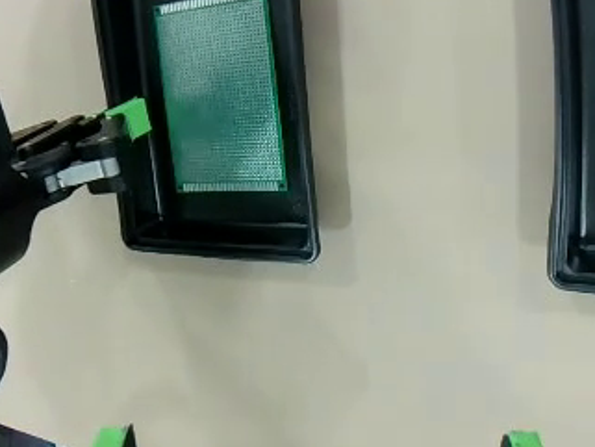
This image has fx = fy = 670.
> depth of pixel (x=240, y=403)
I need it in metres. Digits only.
0.45
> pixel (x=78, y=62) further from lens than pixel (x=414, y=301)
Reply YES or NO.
YES.
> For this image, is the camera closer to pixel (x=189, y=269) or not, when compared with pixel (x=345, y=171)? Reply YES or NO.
NO.
